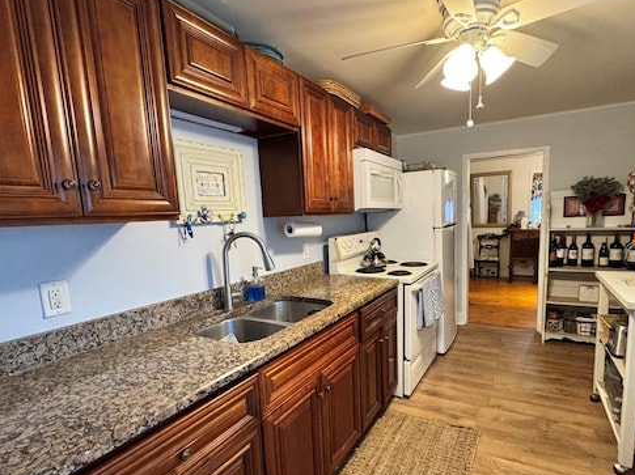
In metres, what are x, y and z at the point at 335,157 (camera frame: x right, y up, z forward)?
(0.14, 0.53, 2.27)

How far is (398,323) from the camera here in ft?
7.58

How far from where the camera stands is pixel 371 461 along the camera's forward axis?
1765 mm

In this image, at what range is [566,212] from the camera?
119 inches

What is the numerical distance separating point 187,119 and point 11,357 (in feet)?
3.85

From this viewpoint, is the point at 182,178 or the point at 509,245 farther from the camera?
the point at 509,245

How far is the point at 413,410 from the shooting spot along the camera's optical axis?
7.22 ft

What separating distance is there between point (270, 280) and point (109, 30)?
4.62 feet

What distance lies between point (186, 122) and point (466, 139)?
9.78 ft

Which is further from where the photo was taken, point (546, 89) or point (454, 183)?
point (454, 183)

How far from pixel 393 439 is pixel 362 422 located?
27 centimetres

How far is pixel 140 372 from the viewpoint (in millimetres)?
1094

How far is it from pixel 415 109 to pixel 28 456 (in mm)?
3141

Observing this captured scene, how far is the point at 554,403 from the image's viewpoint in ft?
6.85

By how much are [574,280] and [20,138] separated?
13.4 ft

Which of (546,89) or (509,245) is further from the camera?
(509,245)

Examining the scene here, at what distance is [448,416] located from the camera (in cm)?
208

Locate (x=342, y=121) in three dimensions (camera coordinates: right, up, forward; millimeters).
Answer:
(193, 794, 2341)

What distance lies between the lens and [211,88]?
1.44m

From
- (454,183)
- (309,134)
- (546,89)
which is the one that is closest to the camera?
(309,134)

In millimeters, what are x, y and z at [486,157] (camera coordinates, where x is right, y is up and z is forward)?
(1870, 865, 3497)

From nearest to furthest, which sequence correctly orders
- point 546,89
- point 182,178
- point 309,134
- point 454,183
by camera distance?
point 182,178, point 309,134, point 546,89, point 454,183

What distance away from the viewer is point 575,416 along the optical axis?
1926 mm
